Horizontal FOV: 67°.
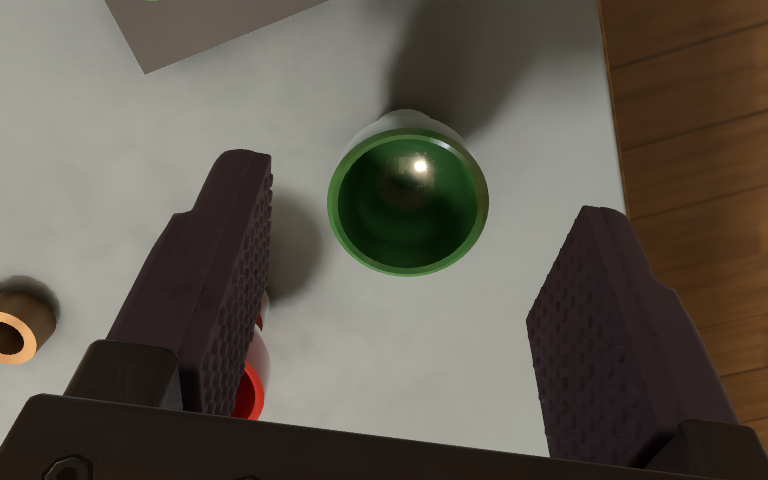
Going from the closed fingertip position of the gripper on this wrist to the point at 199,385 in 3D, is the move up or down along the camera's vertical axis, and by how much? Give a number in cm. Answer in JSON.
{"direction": "down", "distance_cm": 1.9}

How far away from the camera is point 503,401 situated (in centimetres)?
27.2

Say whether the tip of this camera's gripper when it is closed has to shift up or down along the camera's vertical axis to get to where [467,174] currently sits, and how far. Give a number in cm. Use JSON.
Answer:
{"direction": "up", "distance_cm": 2.1}

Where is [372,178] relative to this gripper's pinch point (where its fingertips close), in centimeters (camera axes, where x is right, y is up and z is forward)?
(-1.0, 2.1, 6.0)

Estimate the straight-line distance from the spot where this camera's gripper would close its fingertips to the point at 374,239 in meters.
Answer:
0.05

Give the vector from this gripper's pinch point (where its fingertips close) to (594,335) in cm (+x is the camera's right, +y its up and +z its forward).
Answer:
(3.2, -1.6, -2.6)

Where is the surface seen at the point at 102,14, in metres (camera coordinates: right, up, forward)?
(-0.096, 0.077, 0.199)

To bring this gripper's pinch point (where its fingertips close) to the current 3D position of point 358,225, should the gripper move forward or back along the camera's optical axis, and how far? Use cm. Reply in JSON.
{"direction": "forward", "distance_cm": 5.2}

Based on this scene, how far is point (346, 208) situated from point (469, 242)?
39 millimetres

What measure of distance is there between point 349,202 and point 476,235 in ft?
0.14

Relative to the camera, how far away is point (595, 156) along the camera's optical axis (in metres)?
0.22

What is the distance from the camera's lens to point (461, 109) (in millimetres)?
211

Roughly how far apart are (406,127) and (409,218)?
46 millimetres

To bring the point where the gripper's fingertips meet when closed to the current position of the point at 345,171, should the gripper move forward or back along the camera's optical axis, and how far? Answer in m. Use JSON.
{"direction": "forward", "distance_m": 0.029}

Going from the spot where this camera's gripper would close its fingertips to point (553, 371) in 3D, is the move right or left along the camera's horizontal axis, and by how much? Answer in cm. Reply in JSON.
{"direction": "right", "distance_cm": 2.9}

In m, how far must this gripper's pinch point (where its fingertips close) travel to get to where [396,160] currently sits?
0.07

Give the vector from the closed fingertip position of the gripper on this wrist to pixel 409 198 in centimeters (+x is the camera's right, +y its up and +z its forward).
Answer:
(0.2, 1.5, 6.4)

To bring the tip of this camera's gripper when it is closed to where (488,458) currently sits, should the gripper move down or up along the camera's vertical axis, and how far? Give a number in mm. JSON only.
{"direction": "down", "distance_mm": 24}

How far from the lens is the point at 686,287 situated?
3.679ft

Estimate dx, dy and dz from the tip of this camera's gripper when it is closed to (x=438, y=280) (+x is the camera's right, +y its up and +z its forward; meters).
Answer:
(0.016, -0.016, 0.112)
